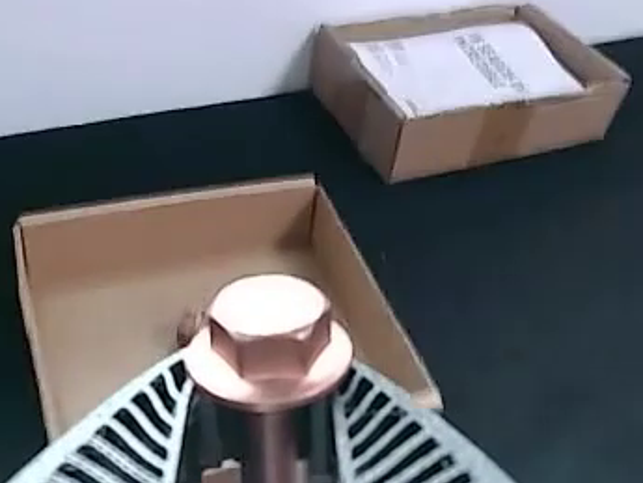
> Let me know whether the box @ (118, 293) is farther from the camera than 81 centimeters. Write 1 for yes and 0 for no.
0
> Is the surface at (364, 308) more than 81 centimeters from where the picture was taken? Write 1 for yes and 0 for no.
0
> distance from camera to the surface at (610, 219) (cm)? Just the number.
57.8
> Estimate depth: the surface at (97, 237). Report lengths in cm. Just the number.
41.3
> Depth-wise, the surface at (595, 256) or the surface at (62, 385): which comes first?
surface at (62, 385)
